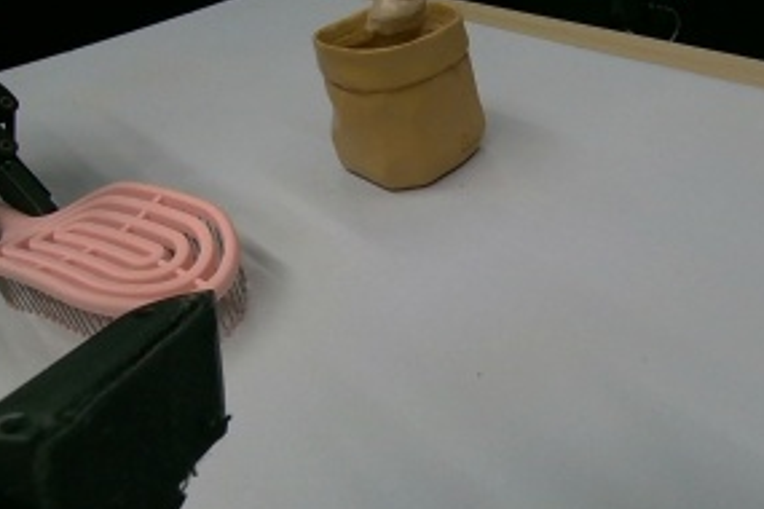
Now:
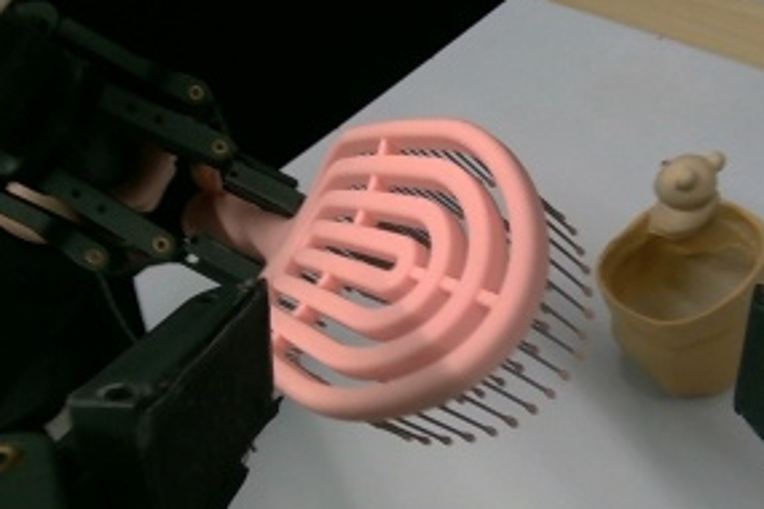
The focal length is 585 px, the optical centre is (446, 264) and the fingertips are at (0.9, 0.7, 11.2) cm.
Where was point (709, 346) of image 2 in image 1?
[415, 99]
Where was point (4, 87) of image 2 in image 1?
out of view
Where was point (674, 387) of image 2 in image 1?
[389, 172]
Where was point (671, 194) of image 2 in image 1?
out of view
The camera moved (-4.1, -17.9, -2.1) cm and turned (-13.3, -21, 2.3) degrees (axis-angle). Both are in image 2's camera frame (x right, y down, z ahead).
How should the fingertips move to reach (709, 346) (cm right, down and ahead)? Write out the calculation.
Same point in image 1: (415, 99)
Lens distortion: small
Without the rotation = (415, 99) rotated by (13.3, 21, -2.3) degrees = (634, -79)
Shift in y = -79 − 346 = -425 px
Pixels from centre = -79 − 264 = -343 px
Depth = (focal length × move down − pixels from centre × move ahead) / shift = (585 × (-17.9) − (-343) × (-2.1)) / (-425) = (-10471.5 − 720.3) / (-425) = -11191.8 / (-425) = 26.3 cm
Right of the camera = (x − centre x) × depth / focal length = (709 − 446) × 26.3 / 585 = 11.8 cm
Down from the camera = (y − centre y) × depth / focal length = (346 − 264) × 26.3 / 585 = 3.7 cm
Offset = (right, down, depth) − fingertips = (11.8, 3.7, 26.3) − (0.9, 0.7, 11.2) = (10.9, 3.0, 15.1) cm
Would the fingertips close on that exact spot? no
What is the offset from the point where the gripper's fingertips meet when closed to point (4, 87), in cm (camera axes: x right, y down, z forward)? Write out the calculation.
Same point in image 1: out of view, so can't triangulate
Depth by eye ≈ 19.6 cm
Right of the camera ≈ -15.0 cm
Down from the camera ≈ -6.0 cm
Offset = (right, down, depth) − fingertips = (-15.0, -6.0, 19.6) − (0.9, 0.7, 11.2) = (-15.9, -6.7, 8.4) cm
Would the fingertips close on that exact spot? no
